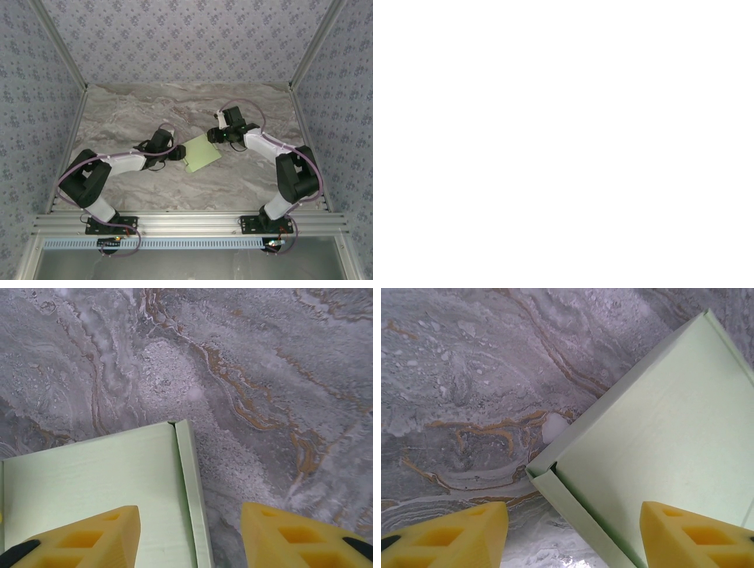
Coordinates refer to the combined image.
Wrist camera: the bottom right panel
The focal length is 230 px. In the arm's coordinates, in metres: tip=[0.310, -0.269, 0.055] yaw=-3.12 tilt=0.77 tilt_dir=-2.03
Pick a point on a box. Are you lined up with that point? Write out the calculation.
Box: pixel (655, 434)
Spot straight below the gripper: (573, 514)
Offset right in the image ≈ 0.043 m
Offset up in the image ≈ 0.036 m
Image right, in the arm's axes = (cos(yaw), sin(yaw)) = (cos(-3.12), sin(-3.12)) = (-1.000, -0.022)
Image up, in the arm's axes = (-sin(yaw), cos(yaw)) = (0.022, -1.000)
Move = offset right × image right + offset up × image up = 0.043 × (-1.000, -0.022) + 0.036 × (0.022, -1.000) = (-0.042, -0.037) m
Goal = tip + move = (0.310, -0.269) + (-0.042, -0.037) = (0.268, -0.306) m
Length of the move = √((-0.042)² + (-0.037)²) = 0.056 m
Lined up (within 0.02 m)? 0.056 ≥ 0.02, so no
